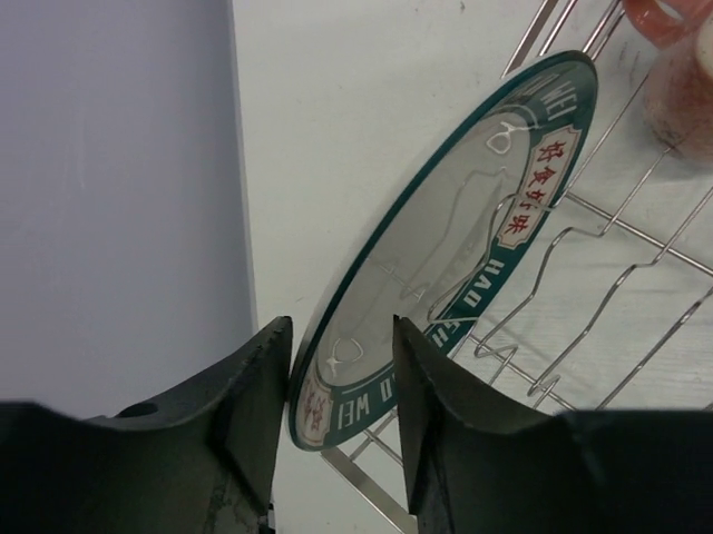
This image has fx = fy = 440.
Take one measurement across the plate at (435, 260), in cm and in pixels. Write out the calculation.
Actual span ≈ 17.4 cm
Edges: (300, 448), (580, 53)
Span in pixels = sqrt((580 - 300)^2 + (448 - 53)^2) = 484 px
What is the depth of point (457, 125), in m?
0.109
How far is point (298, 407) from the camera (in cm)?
14.1
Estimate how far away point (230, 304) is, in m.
0.427
